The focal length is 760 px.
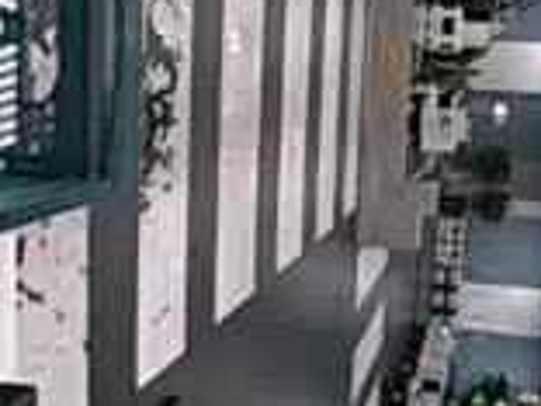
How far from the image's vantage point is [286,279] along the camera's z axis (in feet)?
14.620

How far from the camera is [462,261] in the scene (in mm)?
14132

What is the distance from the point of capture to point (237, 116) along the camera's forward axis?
3404mm

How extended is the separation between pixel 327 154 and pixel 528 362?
1013.8cm

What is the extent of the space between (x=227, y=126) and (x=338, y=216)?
2.686 metres

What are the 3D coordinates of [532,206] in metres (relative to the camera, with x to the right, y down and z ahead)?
(4.864, 0.062, 13.667)

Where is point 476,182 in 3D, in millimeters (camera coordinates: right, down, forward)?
(3872, -394, 13851)

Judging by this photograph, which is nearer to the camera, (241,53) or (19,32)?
(19,32)

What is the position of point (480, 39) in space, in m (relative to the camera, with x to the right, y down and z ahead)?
(2.700, -2.096, 9.416)

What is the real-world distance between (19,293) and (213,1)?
1523 millimetres

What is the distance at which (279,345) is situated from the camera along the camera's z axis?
4.409 m

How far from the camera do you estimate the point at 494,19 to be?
9.577m

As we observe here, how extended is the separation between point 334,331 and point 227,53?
3.326 m

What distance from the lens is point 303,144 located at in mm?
4605

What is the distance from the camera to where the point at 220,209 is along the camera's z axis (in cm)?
328.2

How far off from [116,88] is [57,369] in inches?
72.40

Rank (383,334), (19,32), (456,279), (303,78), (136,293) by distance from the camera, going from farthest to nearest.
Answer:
(456,279) → (383,334) → (303,78) → (136,293) → (19,32)

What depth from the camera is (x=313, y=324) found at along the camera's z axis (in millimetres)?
5243

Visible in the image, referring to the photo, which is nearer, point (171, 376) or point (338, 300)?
point (171, 376)

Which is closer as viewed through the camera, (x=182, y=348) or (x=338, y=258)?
(x=182, y=348)

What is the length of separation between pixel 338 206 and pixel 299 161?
1356 millimetres

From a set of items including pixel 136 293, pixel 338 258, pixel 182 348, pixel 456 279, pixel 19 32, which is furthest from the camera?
pixel 456 279

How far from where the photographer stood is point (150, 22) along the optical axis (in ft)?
8.210
